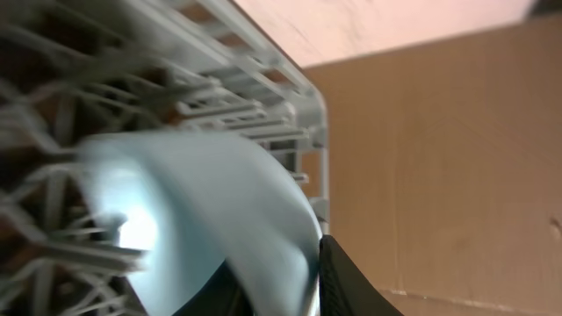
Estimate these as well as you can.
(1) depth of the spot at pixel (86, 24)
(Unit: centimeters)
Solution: 18.8 cm
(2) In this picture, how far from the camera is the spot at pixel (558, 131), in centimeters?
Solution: 38.7 cm
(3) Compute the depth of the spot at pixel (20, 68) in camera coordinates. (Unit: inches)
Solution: 6.3 in
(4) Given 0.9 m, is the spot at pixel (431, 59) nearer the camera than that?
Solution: yes
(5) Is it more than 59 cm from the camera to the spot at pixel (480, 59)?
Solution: no
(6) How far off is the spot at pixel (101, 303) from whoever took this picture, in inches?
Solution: 7.5 in
